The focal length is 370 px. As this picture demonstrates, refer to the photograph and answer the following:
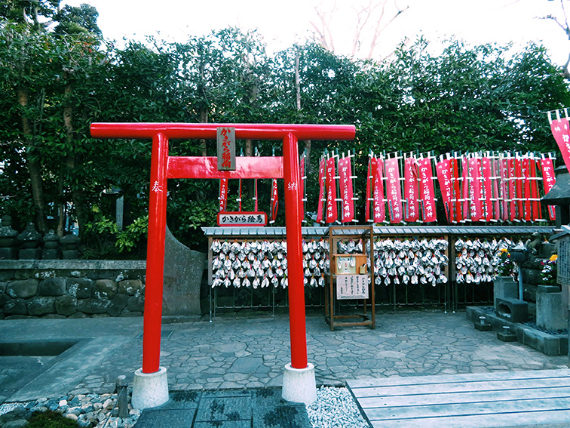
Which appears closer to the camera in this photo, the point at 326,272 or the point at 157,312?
the point at 157,312

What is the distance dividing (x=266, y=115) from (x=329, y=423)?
899 centimetres

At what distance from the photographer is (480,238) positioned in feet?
30.6

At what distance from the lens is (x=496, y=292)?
797 cm

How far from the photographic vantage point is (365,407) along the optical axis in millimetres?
4138

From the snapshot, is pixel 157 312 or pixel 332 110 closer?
pixel 157 312

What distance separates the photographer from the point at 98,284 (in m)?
9.35

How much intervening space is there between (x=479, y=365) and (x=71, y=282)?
30.2 ft

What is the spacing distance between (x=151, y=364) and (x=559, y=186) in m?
8.37

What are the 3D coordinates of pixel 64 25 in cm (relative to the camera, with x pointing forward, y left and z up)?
(1735, 1022, 875)

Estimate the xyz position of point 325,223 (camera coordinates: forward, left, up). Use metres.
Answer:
(10.63, -1.18, -0.28)

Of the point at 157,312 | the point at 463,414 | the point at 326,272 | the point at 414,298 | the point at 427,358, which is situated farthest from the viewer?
the point at 414,298

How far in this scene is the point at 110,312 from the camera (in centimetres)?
937

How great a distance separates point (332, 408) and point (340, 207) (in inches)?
285

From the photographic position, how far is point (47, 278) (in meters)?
9.33

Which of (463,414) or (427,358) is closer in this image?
(463,414)

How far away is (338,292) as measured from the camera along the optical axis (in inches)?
301

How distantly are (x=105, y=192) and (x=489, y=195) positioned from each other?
10.7 metres

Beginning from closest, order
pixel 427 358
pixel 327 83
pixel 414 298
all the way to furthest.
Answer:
pixel 427 358
pixel 414 298
pixel 327 83

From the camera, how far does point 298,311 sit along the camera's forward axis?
462 centimetres

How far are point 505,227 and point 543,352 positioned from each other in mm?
4243

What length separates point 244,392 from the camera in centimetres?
477

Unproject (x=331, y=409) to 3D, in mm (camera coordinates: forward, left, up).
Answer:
(4272, -547, -2291)
